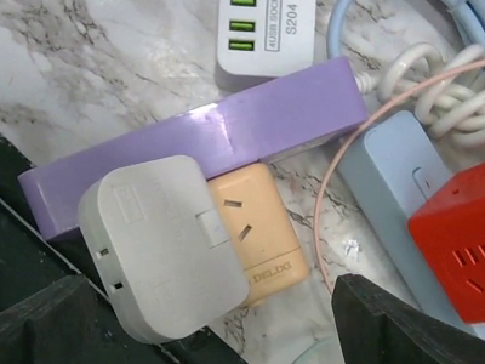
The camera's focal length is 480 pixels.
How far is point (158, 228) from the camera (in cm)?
17.3
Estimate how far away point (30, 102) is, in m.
0.26
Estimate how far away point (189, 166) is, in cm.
19.2
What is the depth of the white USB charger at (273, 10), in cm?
23.5
